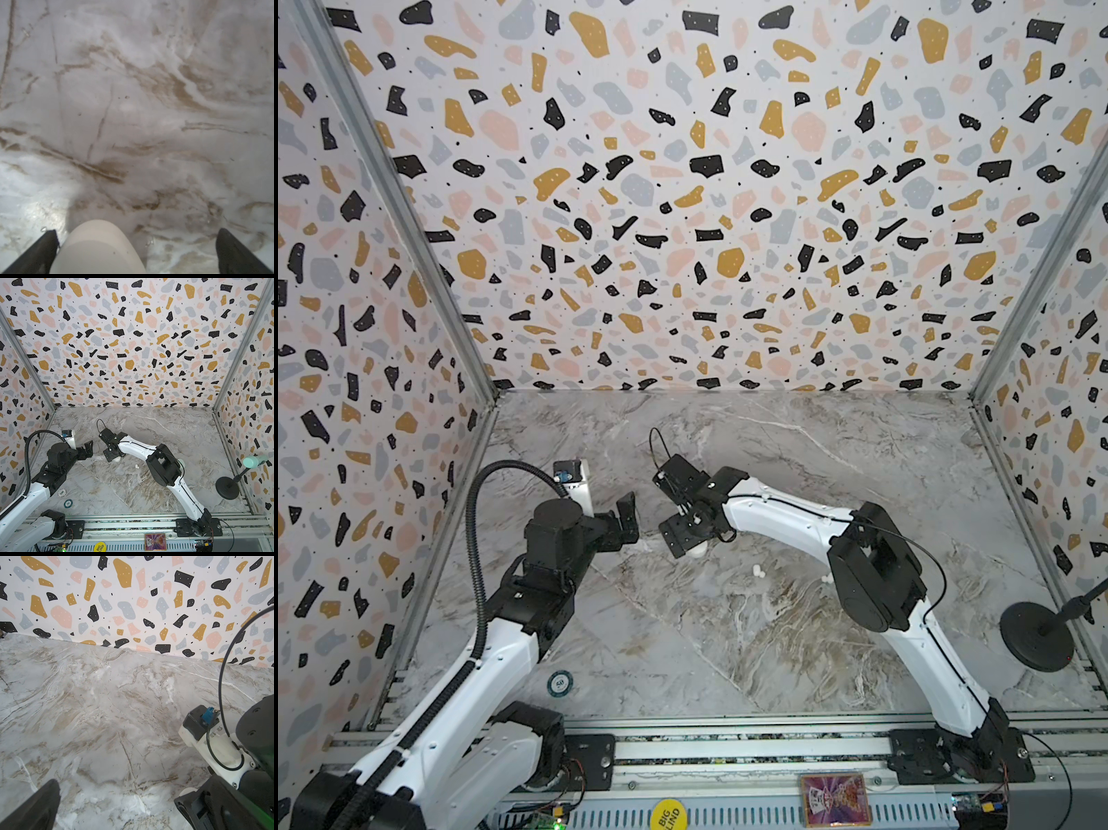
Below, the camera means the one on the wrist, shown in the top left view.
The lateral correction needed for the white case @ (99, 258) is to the left.
